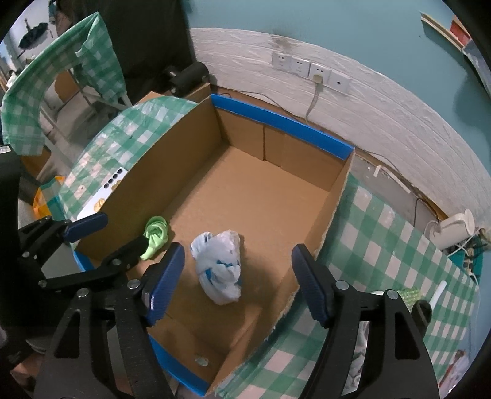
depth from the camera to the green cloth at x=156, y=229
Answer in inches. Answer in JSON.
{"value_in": 10.3}
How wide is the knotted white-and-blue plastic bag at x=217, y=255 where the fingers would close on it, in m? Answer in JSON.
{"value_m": 0.056}
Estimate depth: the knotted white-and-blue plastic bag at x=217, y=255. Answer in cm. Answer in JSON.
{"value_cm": 22.8}
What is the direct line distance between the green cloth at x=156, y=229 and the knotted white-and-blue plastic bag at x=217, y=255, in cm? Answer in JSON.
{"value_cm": 10.4}
